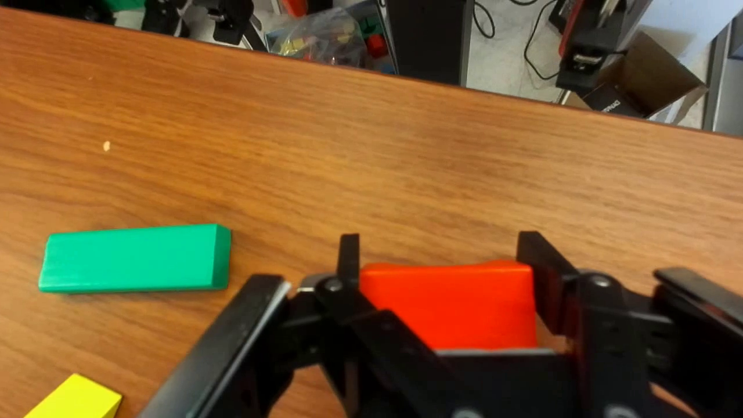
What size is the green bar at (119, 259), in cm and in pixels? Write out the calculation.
Real size ~ 9.2 cm
Endpoints: (43, 262), (229, 256)
Size in pixels = sqrt((229 - 43)**2 + (262 - 256)**2) = 186 px
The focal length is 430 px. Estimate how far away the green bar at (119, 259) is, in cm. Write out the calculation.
Depth = focal length * real size / size in pixels = 430 * 9.2 / 186 = 21.3 cm
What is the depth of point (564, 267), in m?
0.136
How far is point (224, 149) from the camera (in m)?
0.227
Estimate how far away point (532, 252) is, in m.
0.156
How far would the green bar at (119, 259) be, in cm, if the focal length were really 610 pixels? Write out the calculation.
Depth = focal length * real size / size in pixels = 610 * 9.2 / 186 = 30.2 cm
